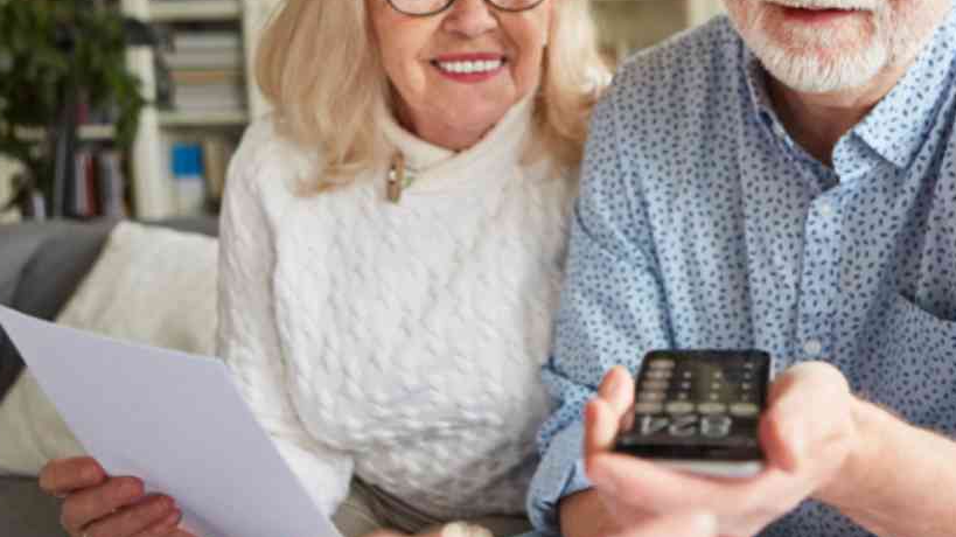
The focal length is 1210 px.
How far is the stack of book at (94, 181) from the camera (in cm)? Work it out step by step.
Edges: (97, 144), (97, 217)
Physical span ~ 25.3 cm
Apparent span = 217 - 144 = 73 px
Distance from the camera = focal length * physical span / apparent span = 1210 * 25.3 / 73 = 419.4 cm
